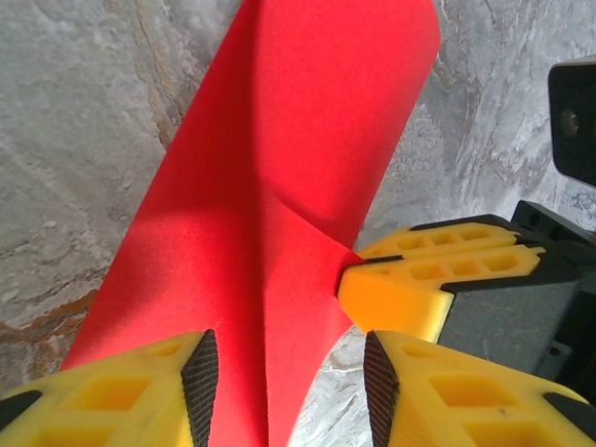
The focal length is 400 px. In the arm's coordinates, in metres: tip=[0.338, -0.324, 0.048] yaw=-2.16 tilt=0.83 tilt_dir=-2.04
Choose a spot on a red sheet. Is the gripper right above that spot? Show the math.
Red sheet: pixel (235, 247)
Spot straight below the gripper: (207, 299)
Gap right in the image ≈ 0.010 m
Gap up in the image ≈ 0.012 m
Image right, in the arm's axes = (cos(yaw), sin(yaw)) = (cos(-2.16), sin(-2.16)) = (-0.556, -0.831)
Image up, in the arm's axes = (-sin(yaw), cos(yaw)) = (0.831, -0.556)
Move = gap right × image right + gap up × image up = 0.010 × (-0.556, -0.831) + 0.012 × (0.831, -0.556) = (0.004, -0.015) m
New position = tip + move = (0.338, -0.324) + (0.004, -0.015) = (0.342, -0.339) m
Length of the move = √(0.004² + (-0.015)²) = 0.016 m
Lined up (within 0.02 m)? 0.016 < 0.02, so yes
